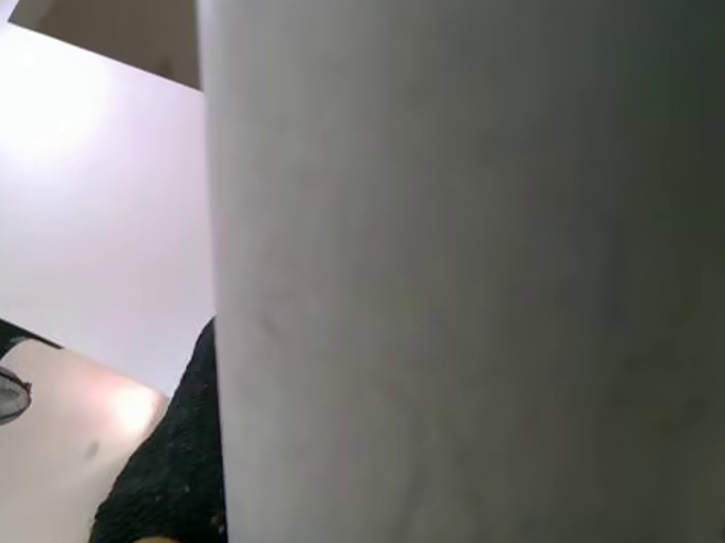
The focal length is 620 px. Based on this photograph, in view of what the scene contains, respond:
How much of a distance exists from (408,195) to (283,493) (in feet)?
0.105

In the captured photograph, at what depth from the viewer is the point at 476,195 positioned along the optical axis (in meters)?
0.048

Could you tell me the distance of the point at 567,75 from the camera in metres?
0.046

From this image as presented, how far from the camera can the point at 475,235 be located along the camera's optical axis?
48 millimetres

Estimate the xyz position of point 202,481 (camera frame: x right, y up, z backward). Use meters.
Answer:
(-0.016, -0.021, -0.062)

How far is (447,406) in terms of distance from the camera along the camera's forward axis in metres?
0.052

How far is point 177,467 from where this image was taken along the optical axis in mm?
62

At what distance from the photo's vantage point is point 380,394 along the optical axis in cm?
5.3

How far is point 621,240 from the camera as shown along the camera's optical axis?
0.158ft

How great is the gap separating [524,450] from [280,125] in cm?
3.5

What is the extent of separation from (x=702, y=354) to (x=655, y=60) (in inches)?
0.99

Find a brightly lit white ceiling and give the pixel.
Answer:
(67, 147)

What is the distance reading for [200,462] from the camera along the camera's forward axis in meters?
0.063

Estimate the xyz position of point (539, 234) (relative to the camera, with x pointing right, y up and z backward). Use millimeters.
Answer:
(14, 3, -48)
